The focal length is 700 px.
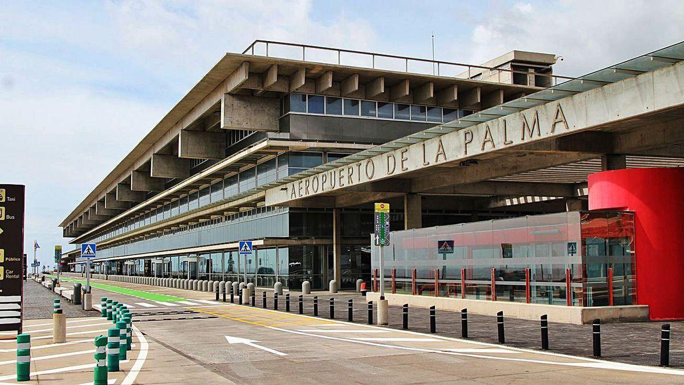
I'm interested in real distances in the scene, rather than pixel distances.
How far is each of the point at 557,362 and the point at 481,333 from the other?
217 inches

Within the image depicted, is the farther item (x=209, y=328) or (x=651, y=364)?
(x=209, y=328)

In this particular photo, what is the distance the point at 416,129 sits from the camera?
51.7 metres

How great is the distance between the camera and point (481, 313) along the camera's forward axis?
25.7 meters

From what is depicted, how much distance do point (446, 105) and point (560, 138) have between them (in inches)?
1145

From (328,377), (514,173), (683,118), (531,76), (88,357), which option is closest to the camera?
(328,377)

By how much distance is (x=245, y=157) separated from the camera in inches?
1976

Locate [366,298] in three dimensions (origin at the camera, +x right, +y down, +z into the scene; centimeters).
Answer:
(120, 512, 3416)

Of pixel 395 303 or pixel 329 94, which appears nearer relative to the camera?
pixel 395 303

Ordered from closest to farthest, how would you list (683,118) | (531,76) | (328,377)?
(328,377), (683,118), (531,76)

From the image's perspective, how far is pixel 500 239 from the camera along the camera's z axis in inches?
993

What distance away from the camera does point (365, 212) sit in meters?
51.1

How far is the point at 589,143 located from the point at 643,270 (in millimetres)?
4944

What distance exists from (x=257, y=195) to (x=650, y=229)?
32604 mm

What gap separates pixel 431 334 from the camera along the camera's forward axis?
64.3 ft

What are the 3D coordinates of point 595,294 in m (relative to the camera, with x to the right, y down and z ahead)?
(7.65, 3.06, 21.22)

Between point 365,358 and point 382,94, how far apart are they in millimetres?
36790

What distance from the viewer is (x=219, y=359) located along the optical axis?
15.0m

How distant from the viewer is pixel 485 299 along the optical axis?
25.8m

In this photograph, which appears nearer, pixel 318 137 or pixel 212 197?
pixel 318 137

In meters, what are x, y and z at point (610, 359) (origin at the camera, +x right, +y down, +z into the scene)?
(5.40, 3.35, 14.12)

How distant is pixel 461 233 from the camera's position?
27547 mm

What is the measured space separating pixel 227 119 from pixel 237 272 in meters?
17.2
